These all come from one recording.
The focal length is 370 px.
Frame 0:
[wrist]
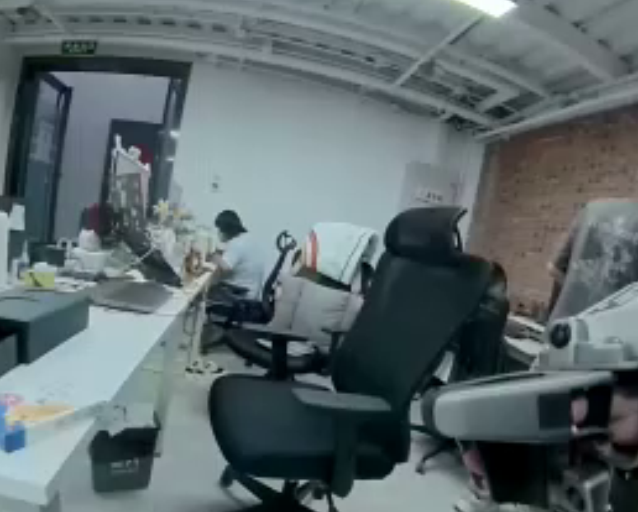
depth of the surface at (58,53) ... 3.3 metres.
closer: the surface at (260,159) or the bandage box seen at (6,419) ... The bandage box seen at (6,419).
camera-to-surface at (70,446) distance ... 0.3 metres.
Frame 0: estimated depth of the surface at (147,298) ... 1.0 metres.
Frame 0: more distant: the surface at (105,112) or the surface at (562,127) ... The surface at (105,112).
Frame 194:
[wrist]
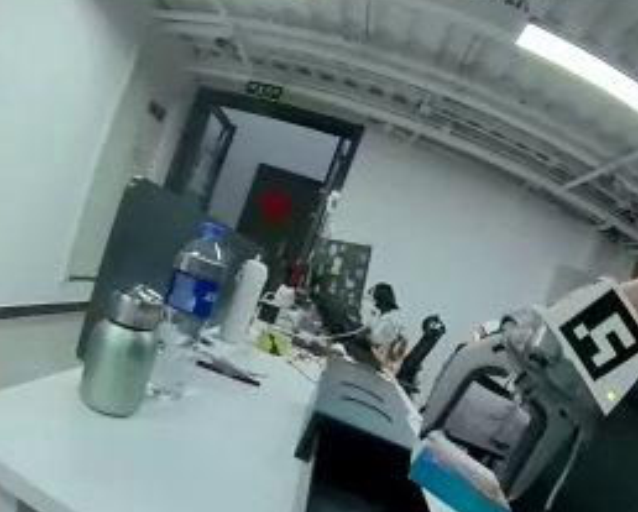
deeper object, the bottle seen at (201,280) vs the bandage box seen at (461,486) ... The bottle.
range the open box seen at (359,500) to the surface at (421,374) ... 3.4 metres.
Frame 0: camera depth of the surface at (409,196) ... 4.0 metres.
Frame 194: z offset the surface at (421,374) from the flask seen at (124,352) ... 3.2 metres.
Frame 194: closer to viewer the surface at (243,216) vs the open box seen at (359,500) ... The open box seen at (359,500).
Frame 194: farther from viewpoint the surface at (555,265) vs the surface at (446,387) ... The surface at (555,265).
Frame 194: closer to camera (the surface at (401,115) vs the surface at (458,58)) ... The surface at (458,58).
